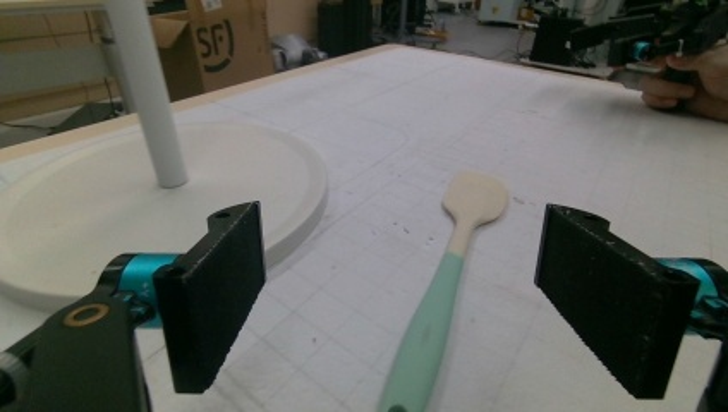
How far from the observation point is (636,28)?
40.2 cm

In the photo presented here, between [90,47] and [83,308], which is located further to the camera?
[90,47]

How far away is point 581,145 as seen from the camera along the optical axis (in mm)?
352

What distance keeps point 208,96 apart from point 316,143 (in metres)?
0.180

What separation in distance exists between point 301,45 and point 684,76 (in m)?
2.394

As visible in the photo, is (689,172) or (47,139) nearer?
(689,172)

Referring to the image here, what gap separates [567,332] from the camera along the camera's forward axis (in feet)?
0.578

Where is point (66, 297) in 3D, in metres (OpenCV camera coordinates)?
(-0.140, 0.043, 0.173)

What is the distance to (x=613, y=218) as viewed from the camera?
254mm

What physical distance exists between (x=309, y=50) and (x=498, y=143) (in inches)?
94.16

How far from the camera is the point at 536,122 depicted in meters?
0.395

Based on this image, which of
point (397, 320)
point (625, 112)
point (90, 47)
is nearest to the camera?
point (397, 320)

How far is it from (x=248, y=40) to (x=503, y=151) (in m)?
1.853

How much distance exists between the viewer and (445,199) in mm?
264

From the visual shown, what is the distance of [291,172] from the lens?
272 mm

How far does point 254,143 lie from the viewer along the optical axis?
0.310 meters

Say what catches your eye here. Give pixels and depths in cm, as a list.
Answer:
- spoon (447, 266): 20.7 cm

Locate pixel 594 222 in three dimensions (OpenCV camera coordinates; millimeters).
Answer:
(55, 4, 88)
